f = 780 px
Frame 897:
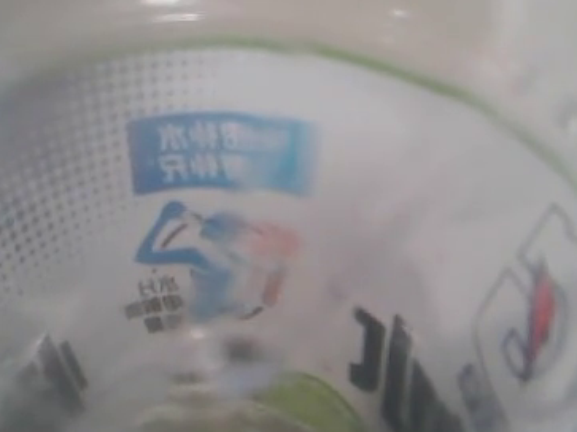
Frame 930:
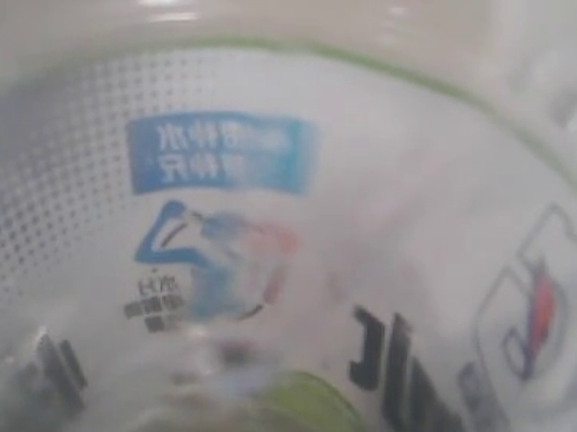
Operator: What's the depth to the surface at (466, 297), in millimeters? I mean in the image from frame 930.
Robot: 257
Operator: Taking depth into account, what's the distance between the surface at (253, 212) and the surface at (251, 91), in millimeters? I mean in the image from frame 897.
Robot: 66
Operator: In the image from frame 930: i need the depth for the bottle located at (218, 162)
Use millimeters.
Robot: 286
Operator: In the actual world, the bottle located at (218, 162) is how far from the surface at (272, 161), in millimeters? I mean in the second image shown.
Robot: 20
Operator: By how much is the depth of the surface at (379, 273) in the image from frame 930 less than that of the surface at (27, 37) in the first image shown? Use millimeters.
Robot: 63
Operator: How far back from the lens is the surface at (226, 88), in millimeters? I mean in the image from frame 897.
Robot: 316
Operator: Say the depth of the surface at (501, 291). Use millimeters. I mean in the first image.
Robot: 263
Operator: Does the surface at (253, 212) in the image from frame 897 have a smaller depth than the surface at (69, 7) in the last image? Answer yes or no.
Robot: yes
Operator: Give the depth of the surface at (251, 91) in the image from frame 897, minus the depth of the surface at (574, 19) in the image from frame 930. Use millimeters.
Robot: -58
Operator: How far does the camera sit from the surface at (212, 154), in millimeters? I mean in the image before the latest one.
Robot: 291
